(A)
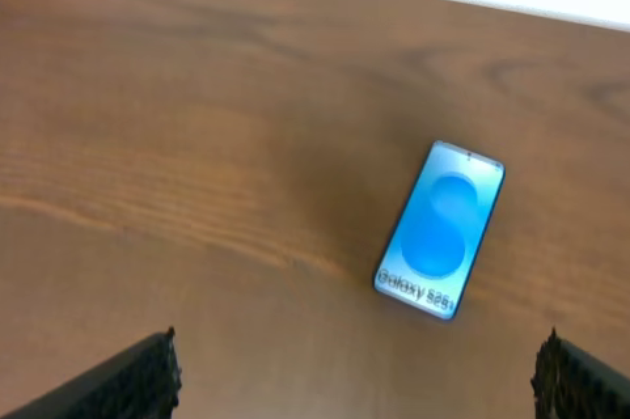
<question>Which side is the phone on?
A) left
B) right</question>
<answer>B) right</answer>
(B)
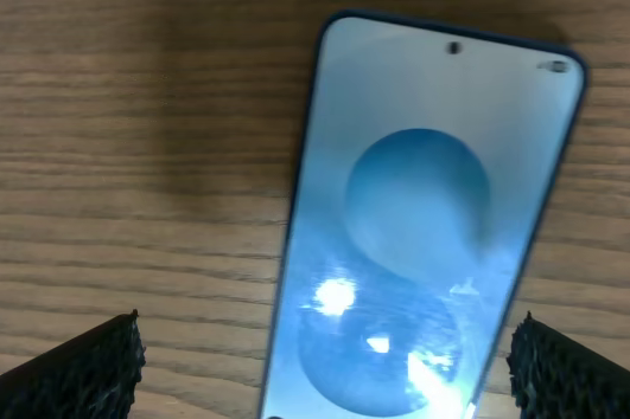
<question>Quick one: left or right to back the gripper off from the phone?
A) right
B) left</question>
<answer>B) left</answer>
